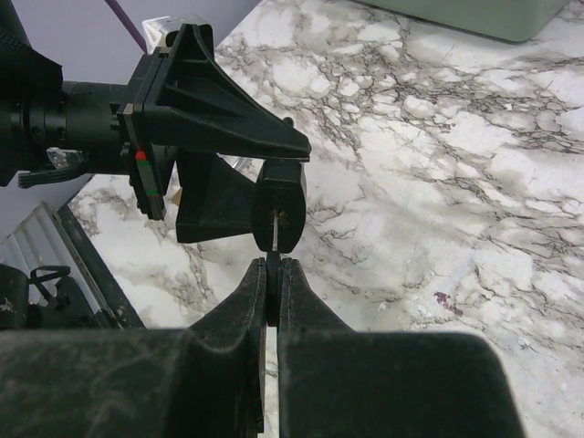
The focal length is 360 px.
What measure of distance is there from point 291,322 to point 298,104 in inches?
15.98

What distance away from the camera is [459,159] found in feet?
1.084

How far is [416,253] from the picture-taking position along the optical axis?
0.306 m

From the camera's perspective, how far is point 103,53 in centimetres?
54.0

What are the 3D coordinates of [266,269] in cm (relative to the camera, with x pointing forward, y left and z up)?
(13.2, 1.0, -1.8)

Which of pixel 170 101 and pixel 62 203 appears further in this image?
pixel 62 203

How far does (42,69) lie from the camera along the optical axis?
201 mm

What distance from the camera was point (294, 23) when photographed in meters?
0.540

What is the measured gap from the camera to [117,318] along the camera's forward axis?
413 millimetres

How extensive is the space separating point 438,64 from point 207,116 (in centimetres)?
31.1

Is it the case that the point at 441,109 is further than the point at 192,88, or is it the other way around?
the point at 441,109

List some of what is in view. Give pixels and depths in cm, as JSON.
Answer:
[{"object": "key", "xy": [274, 284], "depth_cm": 12.9}]

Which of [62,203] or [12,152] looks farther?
[62,203]

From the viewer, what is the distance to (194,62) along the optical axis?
0.678 ft

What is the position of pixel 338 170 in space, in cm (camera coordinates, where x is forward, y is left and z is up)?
(38.0, -4.6, 5.5)

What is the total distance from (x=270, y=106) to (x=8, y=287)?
1.140 feet

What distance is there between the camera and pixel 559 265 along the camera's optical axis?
26.0 cm

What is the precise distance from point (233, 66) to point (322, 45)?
0.486ft
